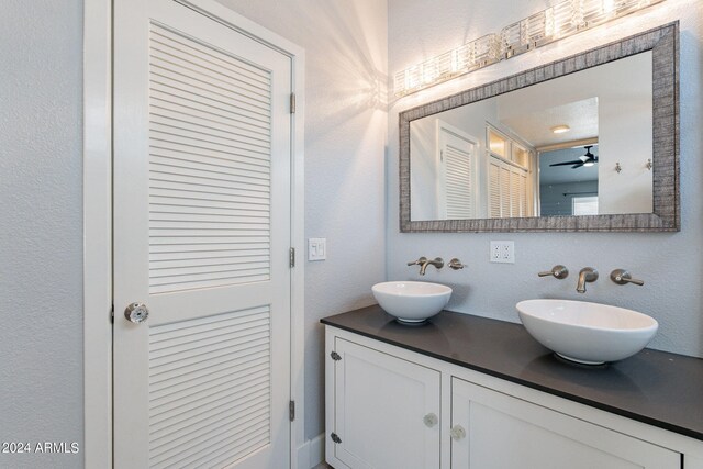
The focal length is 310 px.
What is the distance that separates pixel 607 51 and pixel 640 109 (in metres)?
0.27

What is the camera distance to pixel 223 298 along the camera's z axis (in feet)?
4.23

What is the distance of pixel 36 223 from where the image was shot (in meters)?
0.90

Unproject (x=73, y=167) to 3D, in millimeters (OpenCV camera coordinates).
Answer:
(-848, -204, 955)

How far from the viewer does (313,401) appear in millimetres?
1622

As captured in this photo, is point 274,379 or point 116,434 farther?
point 274,379

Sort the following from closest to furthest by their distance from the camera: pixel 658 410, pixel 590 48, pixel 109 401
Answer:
pixel 658 410 → pixel 109 401 → pixel 590 48

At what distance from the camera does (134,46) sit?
1.07 meters

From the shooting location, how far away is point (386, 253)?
2.05 meters

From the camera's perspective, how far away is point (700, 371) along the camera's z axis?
0.95 m

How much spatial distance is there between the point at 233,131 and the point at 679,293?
5.84 feet

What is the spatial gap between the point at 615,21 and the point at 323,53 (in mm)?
1272

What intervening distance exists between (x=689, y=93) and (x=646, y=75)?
146 millimetres

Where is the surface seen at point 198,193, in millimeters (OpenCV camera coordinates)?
(-598, -159, 1224)

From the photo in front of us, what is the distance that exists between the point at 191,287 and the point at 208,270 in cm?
8

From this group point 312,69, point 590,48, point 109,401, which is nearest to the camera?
point 109,401

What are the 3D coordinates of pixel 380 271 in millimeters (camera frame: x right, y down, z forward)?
(186, 238, 2000)

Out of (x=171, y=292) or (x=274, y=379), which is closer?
(x=171, y=292)

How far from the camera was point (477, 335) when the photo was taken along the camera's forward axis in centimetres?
131

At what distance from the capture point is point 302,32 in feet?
5.16

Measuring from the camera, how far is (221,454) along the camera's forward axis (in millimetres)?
1291

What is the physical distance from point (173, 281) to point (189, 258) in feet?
0.33
